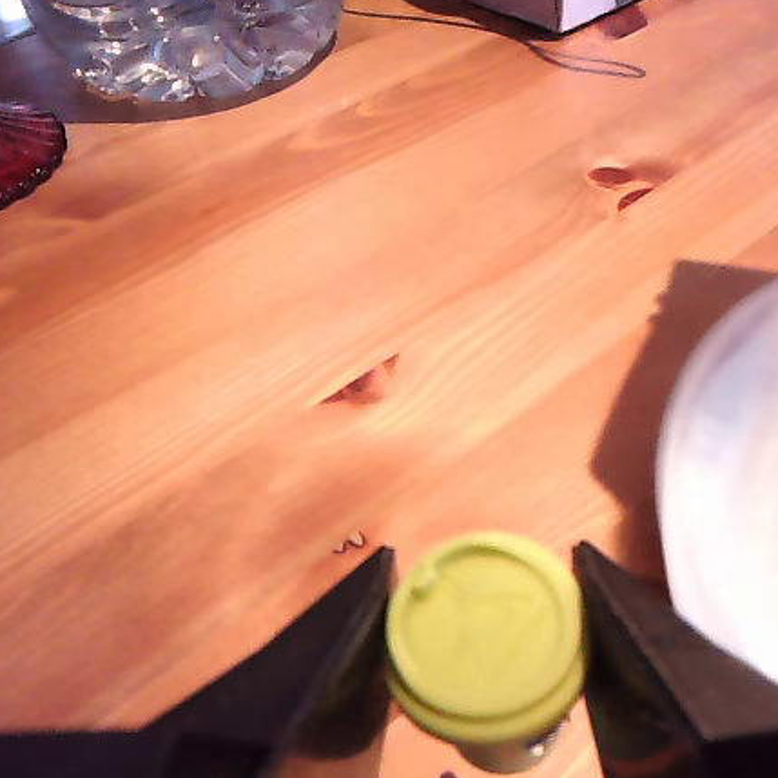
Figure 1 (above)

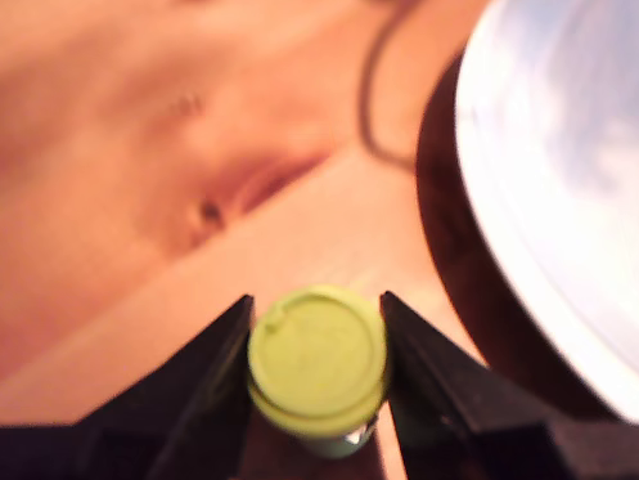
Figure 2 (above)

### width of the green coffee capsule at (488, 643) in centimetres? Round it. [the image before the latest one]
3 cm.

